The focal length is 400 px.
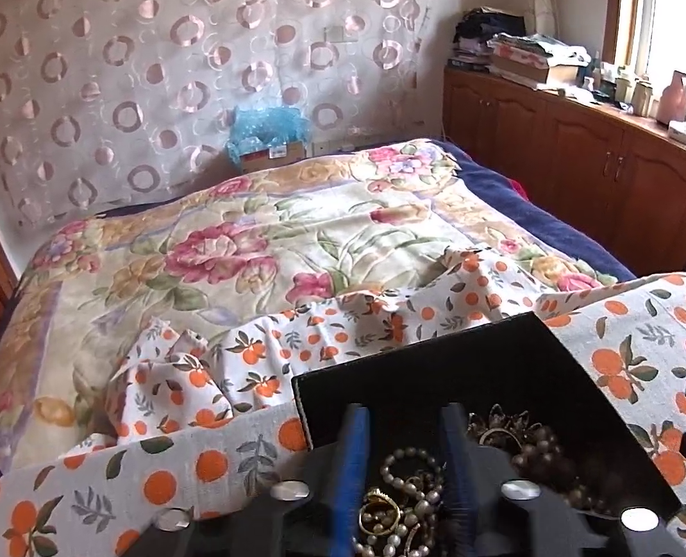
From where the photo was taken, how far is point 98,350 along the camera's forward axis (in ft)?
2.192

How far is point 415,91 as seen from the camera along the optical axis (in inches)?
75.12

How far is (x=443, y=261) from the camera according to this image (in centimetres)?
75.6

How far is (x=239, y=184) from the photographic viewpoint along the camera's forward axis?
118.7 cm

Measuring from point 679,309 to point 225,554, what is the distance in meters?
0.371

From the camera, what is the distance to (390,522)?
0.153 metres

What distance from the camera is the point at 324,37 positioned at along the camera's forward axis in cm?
163.6

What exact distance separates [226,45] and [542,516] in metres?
1.937

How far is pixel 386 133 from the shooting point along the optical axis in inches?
78.35

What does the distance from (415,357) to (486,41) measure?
6.519ft

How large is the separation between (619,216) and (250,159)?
59.71 inches

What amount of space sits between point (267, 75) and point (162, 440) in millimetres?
1844

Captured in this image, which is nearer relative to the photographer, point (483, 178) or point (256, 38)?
point (483, 178)

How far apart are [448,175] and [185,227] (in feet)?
2.599

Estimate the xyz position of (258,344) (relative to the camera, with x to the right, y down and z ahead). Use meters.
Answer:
(-0.136, 0.103, 0.617)

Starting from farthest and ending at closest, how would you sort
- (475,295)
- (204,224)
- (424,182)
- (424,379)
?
1. (424,182)
2. (204,224)
3. (475,295)
4. (424,379)

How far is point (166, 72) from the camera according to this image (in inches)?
58.17

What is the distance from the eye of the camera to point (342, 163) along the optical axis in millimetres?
1237

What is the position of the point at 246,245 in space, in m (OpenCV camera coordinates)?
(-0.232, -0.080, 0.926)

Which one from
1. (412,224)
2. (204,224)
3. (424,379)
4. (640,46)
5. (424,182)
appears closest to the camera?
(424,379)

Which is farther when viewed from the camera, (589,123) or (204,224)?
(589,123)

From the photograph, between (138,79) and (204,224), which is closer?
(204,224)

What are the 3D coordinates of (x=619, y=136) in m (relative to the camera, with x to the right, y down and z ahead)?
(0.932, -0.530, 1.065)
